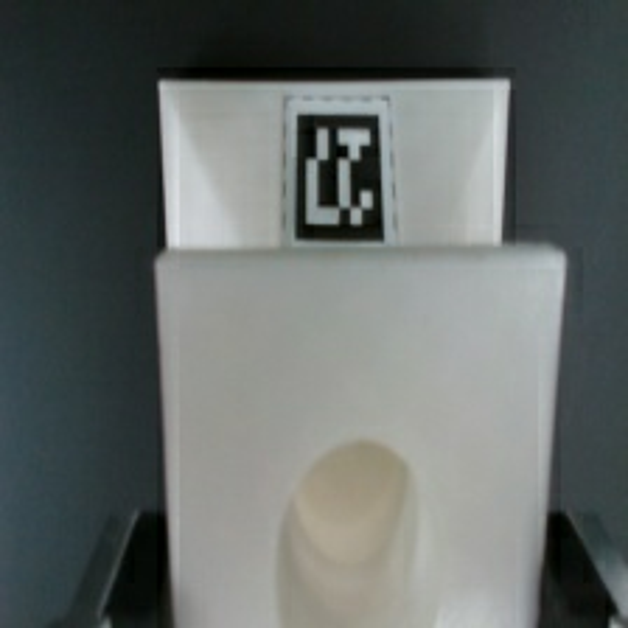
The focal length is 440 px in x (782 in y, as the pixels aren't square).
### What's the distance to the point at (141, 54) from the camera position?
11.8 centimetres

### For this image, determine the depth of the point at (534, 144).
12.3 centimetres

### Estimate the distance between the camera and the point at (447, 65).
12.0 centimetres

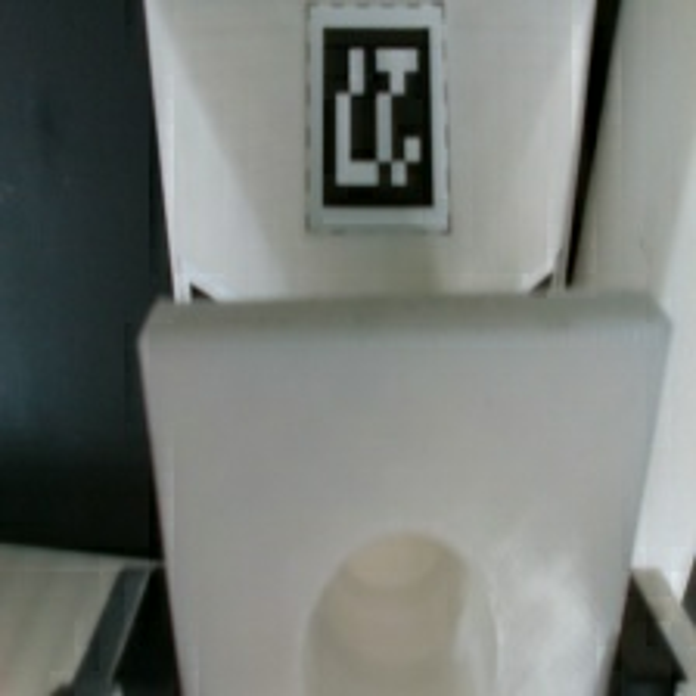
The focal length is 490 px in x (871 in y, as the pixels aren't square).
### What's the distance to the point at (79, 473) from the camera position?
12.8 centimetres

### For this image, determine the depth of the point at (610, 160).
9.9 centimetres

### Estimate the distance between the camera and the point at (141, 604).
7.4 centimetres

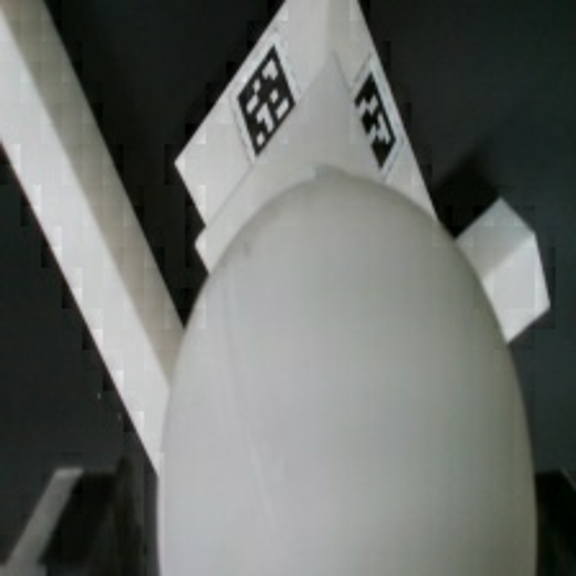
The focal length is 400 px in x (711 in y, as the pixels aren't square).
### What's the distance to the point at (500, 99) from the camera position?
18.3 centimetres

### For this image, determine the depth of the point at (333, 65).
12.4 centimetres

### Estimate the distance between the camera and the point at (443, 425).
5.9 centimetres

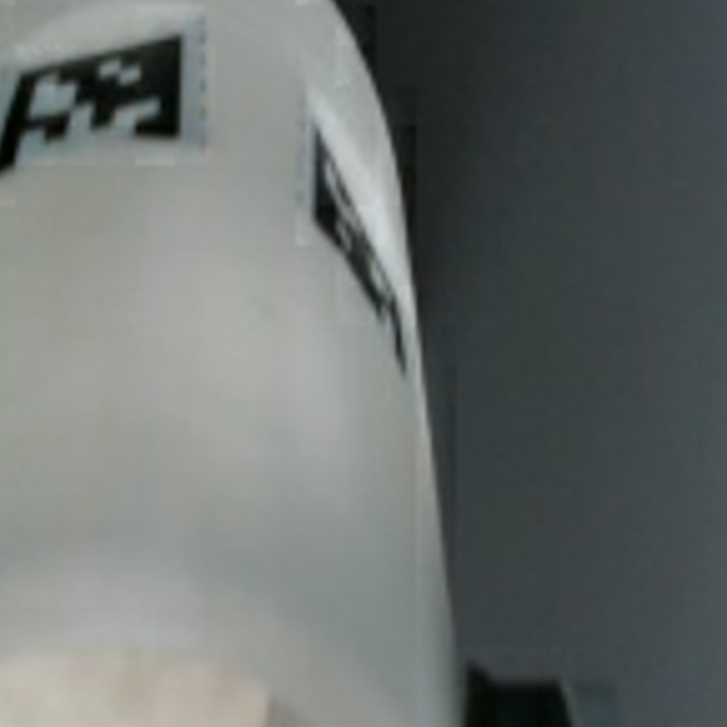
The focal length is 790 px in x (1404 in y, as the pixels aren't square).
### What's the distance to the point at (453, 253) from the camera position?
15.7 centimetres

### For this image, determine the depth of the point at (579, 614).
17.6 centimetres

### Estimate the distance between the camera and the point at (213, 47).
8.4 centimetres

